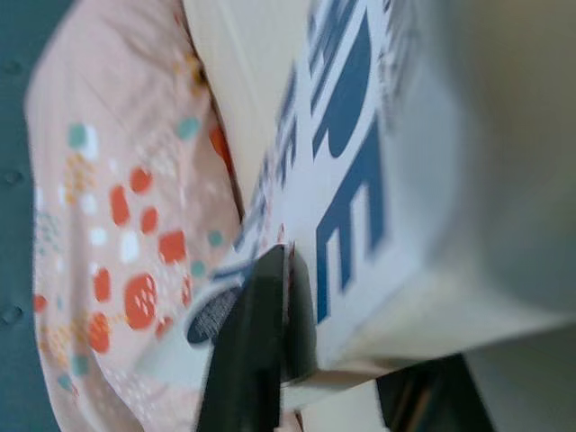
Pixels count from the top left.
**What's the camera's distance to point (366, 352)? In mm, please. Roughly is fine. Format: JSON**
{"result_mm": 67}

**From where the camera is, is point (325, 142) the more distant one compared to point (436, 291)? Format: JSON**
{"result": true}

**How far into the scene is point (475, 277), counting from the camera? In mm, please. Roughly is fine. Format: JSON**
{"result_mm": 56}

